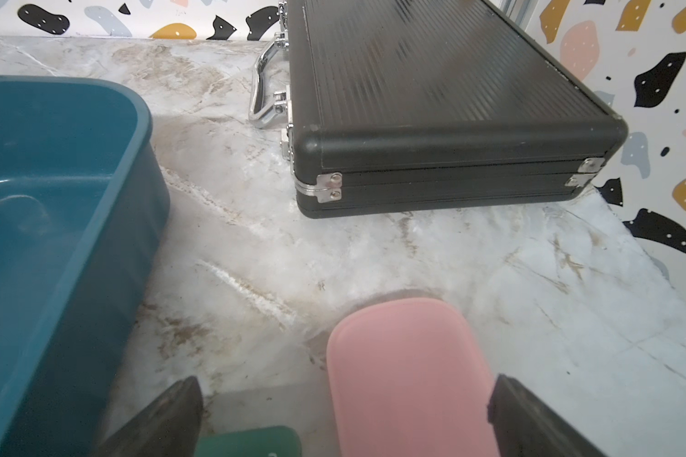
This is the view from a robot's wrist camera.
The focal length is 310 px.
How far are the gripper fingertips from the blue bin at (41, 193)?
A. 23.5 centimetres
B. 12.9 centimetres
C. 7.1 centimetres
A
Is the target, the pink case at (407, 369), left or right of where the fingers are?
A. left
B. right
B
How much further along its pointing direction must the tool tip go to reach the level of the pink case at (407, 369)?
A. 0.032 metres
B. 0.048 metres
B
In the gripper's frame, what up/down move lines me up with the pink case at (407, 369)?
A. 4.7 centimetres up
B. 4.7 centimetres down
B
